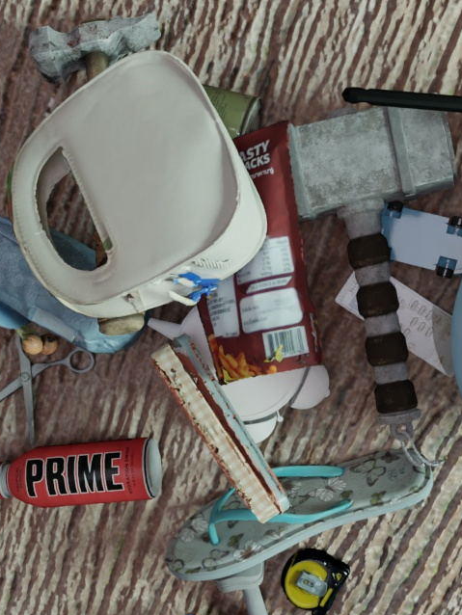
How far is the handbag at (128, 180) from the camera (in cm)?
73.5
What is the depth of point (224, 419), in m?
0.76
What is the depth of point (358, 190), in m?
0.75
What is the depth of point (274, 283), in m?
0.73
